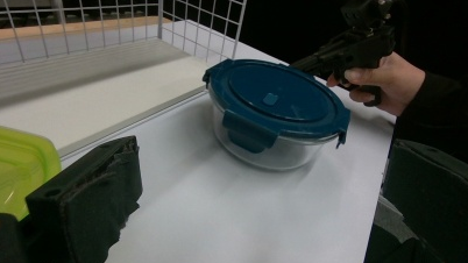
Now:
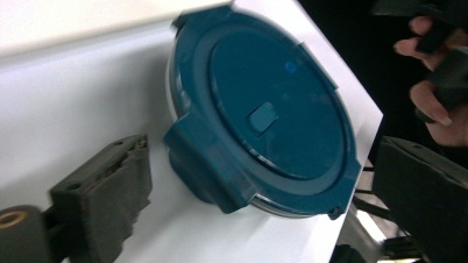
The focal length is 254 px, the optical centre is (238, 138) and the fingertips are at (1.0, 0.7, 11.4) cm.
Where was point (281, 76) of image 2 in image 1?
[272, 80]
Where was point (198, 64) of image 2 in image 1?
[225, 88]
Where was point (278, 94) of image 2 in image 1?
[275, 88]
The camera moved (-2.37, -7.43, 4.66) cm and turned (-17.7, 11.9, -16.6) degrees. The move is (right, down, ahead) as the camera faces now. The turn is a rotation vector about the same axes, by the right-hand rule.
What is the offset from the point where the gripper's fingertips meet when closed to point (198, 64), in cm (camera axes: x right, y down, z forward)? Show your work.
Same point in image 1: (225, 88)
Lens distortion: small
With the camera's turn undone = (225, 88) rotated by (17.7, -11.9, 16.6) degrees = (196, -14)
Disparity in y = -14 - 64 = -78 px
Pixels from centre = -14 - 138 = -152 px
Depth = (focal length × move down - pixels from centre × move ahead) / disparity = (254 × (-7.43) - (-152) × 4.66) / (-78) = (-1887.22 - (-708.32)) / (-78) = -1178.9 / (-78) = 15.1 cm
Right of the camera = (x - centre x) × depth / focal length = (198 - 238) × 15.1 / 254 = -2.4 cm
Down from the camera = (y - centre y) × depth / focal length = (64 - 138) × 15.1 / 254 = -4.4 cm
From the fingertips = (right, down, depth) - fingertips = (-2.4, -4.4, 15.1) - (1.0, 0.7, 11.4) = (-3.4, -5.1, 3.7) cm
If I closed now, would that point be between the fingertips? no
